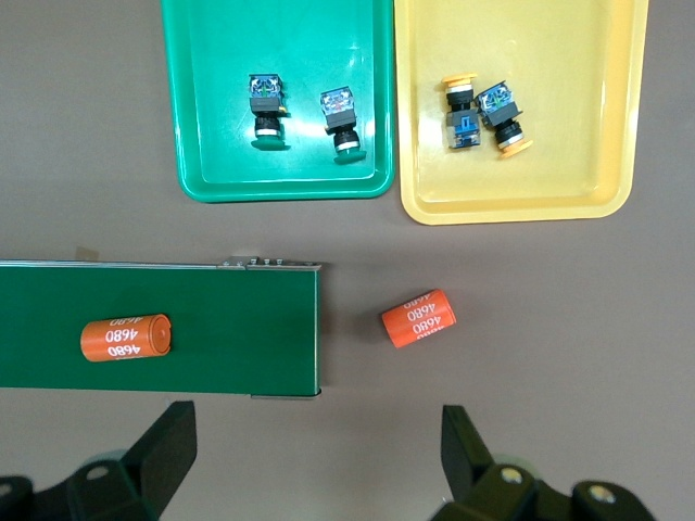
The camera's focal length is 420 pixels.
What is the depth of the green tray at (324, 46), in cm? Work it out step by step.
True size ≈ 25.2 cm
Edge pixels: (171, 101), (393, 97)
Apparent size = sqrt((393 - 171)^2 + (101 - 97)^2) = 222 px
Depth = focal length * true size / apparent size = 420 * 25.2 / 222 = 47.7 cm
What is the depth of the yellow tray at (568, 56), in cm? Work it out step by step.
True size ≈ 26.7 cm
Edge pixels: (399, 112), (636, 112)
Apparent size = 636 - 399 = 237 px
Depth = focal length * true size / apparent size = 420 * 26.7 / 237 = 47.3 cm
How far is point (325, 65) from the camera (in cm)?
48.6
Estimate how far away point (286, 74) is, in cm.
48.9
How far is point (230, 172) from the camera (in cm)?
51.1
